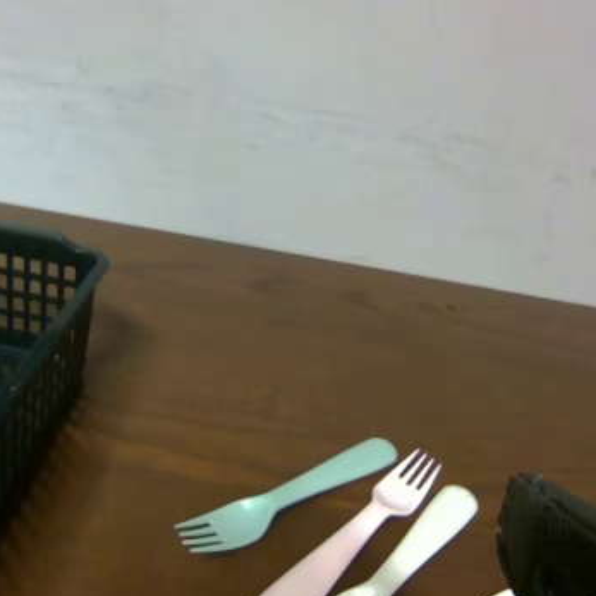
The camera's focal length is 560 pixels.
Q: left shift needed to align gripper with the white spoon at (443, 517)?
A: no
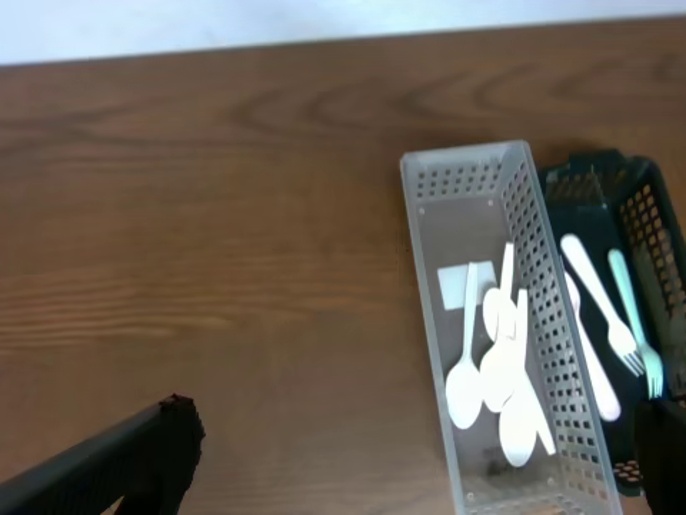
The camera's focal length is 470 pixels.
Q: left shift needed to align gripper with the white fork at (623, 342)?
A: no
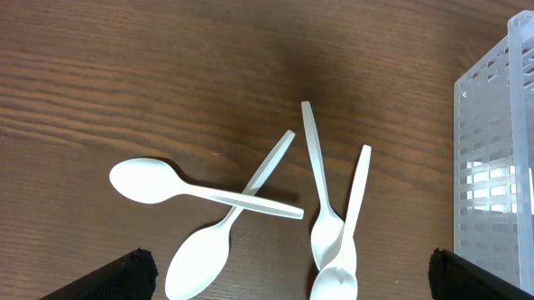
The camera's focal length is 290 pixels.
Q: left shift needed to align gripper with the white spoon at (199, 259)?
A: yes
